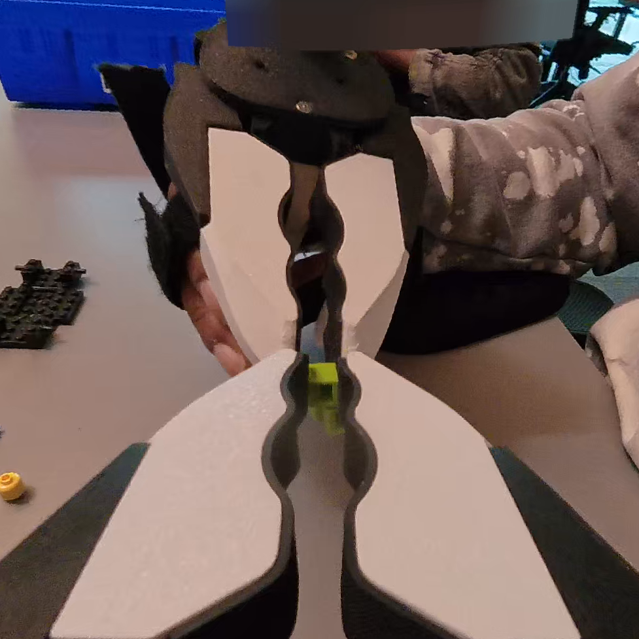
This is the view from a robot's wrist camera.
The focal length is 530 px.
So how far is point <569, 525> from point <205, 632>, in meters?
About 0.055m.
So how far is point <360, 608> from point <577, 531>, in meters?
About 0.035m.
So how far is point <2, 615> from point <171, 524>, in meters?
About 0.023m.
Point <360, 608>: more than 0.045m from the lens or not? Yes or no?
yes
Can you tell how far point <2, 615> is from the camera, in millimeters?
It's about 60mm away.
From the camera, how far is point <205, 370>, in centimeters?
It's 30.2cm away.
